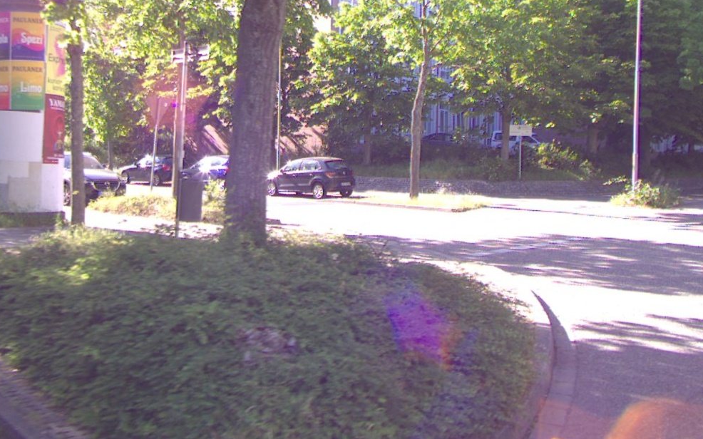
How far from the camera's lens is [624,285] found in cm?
921

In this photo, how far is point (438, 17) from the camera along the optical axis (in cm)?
2201

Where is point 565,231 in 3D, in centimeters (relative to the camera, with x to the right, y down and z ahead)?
(428, 18, 1551)

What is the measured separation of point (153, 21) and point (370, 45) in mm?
17417

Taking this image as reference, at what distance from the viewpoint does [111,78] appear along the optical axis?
34.7 m

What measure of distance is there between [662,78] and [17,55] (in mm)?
26055

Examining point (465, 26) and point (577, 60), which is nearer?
point (465, 26)

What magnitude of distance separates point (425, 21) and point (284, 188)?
27.5 feet

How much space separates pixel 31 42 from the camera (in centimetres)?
1151

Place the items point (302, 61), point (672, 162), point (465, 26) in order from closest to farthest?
1. point (465, 26)
2. point (302, 61)
3. point (672, 162)

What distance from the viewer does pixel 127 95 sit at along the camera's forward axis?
37.1m

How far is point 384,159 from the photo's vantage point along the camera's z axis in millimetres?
32820

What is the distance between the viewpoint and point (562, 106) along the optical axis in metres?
27.2

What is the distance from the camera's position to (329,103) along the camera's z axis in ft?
102

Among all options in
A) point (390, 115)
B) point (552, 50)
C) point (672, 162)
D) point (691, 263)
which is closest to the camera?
point (691, 263)

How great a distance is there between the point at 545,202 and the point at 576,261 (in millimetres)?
12334

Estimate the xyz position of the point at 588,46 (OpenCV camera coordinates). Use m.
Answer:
(9.81, -7.08, 31.34)

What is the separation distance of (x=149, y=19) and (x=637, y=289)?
32.4 ft

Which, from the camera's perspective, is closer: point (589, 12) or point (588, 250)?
point (588, 250)

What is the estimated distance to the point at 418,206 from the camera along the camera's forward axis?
22.1 metres

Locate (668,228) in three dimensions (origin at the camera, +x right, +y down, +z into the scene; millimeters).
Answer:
(6721, 125, 16705)

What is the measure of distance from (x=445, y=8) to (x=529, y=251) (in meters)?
9.73

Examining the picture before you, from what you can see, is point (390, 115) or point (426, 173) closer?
point (426, 173)
